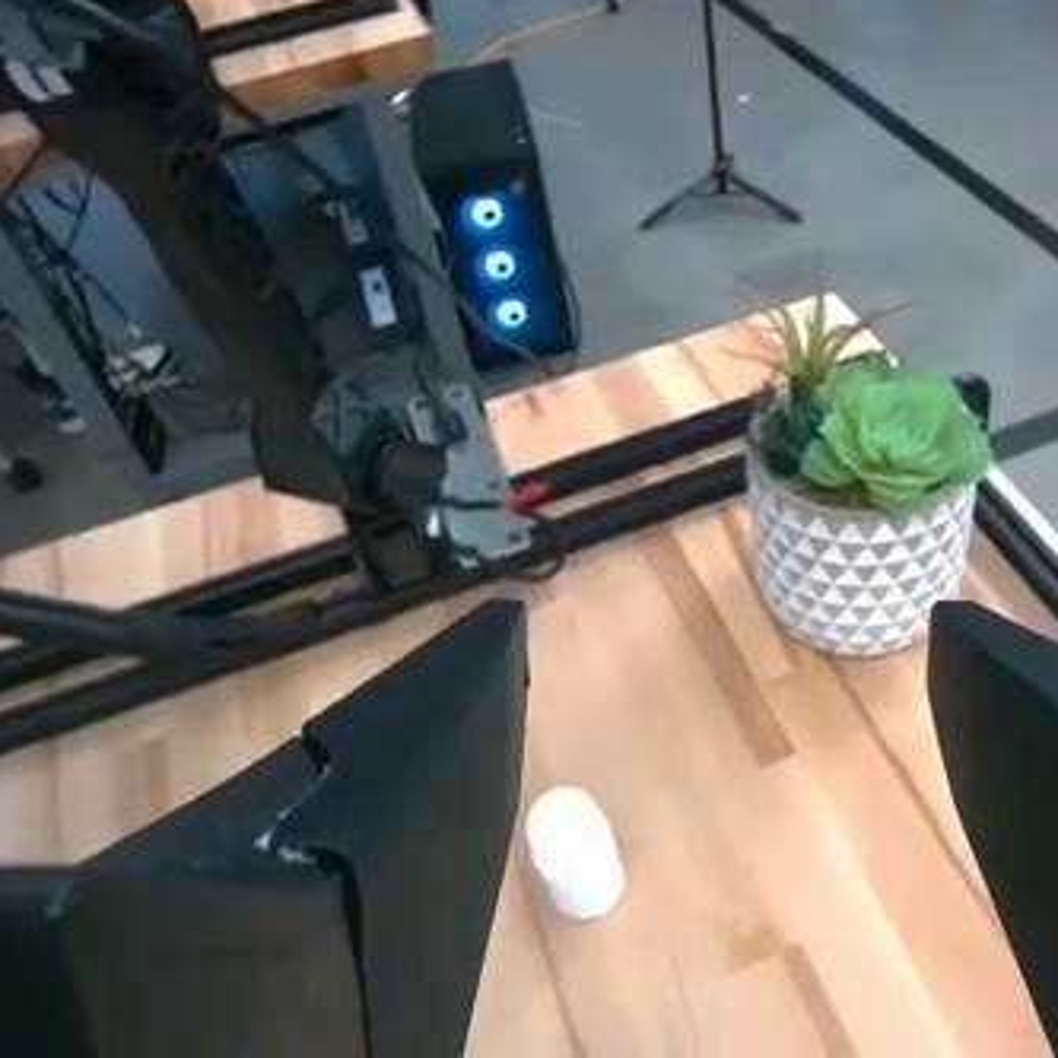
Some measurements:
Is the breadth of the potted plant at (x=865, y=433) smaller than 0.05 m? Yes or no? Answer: No.
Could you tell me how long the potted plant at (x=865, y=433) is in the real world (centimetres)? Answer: 18.1 cm.
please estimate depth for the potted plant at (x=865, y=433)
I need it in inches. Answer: 21.7 in.
